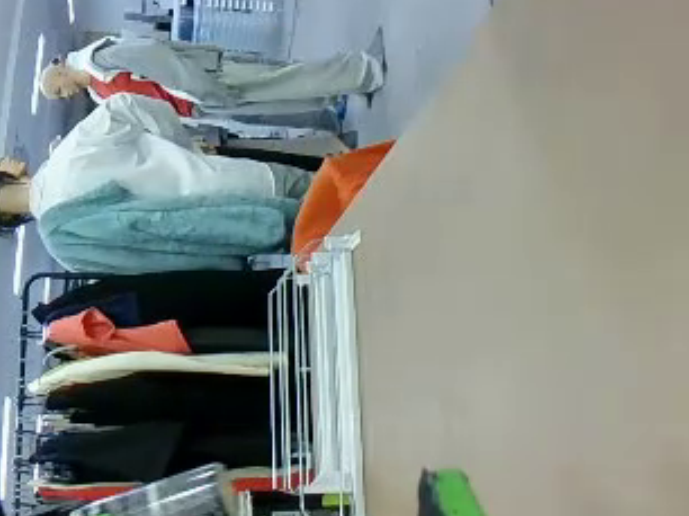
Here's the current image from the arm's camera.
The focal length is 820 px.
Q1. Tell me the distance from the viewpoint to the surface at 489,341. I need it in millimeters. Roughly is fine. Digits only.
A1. 683

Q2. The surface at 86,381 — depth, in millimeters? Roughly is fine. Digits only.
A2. 1907

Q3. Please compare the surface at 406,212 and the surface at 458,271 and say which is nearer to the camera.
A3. surface at 458,271

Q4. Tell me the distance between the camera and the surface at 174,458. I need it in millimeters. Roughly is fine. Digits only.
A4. 2049

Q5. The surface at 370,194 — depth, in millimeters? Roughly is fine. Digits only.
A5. 1065

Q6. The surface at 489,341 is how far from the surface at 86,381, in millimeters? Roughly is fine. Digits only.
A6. 1453

